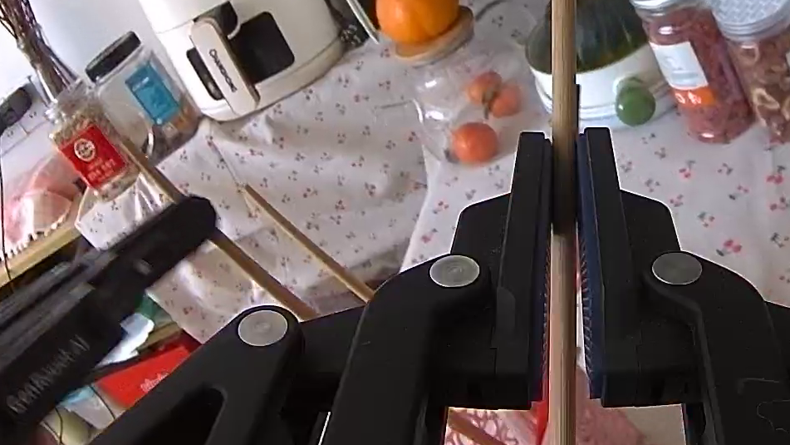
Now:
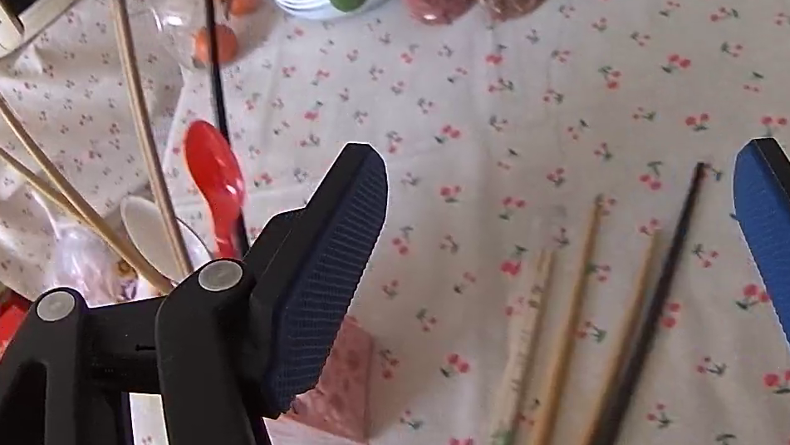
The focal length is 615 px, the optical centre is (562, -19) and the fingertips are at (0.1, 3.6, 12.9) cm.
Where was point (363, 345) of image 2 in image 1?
[630, 439]
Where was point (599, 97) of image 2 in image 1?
out of view
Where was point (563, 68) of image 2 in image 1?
out of view
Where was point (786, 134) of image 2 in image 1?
out of view
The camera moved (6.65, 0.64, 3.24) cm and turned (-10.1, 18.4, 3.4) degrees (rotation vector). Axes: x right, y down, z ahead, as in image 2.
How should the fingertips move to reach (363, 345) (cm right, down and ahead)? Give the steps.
Same point in image 1: (630, 439)
Lens distortion: too large to triangulate
Depth ≈ 27.6 cm
Right of the camera ≈ -10.7 cm
Down from the camera ≈ 19.6 cm
Offset = (right, down, depth) − fingertips = (-10.7, 19.6, 27.6) − (0.1, 3.6, 12.9) = (-10.8, 16.0, 14.7) cm
Between the fingers? no
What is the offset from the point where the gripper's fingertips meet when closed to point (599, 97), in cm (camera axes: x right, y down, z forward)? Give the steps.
Same point in image 1: out of view, so can't triangulate
Depth ≈ 36.9 cm
Right of the camera = (x − centre x) × depth ÷ focal length = (599 − 562) × 36.9 ÷ 615 = 2.2 cm
Down from the camera = (y − centre y) × depth ÷ focal length = (97 − (-19)) × 36.9 ÷ 615 = 7.0 cm
Offset = (right, down, depth) − fingertips = (2.2, 7.0, 36.9) − (0.1, 3.6, 12.9) = (2.1, 3.4, 24.0) cm
Between the fingers? no
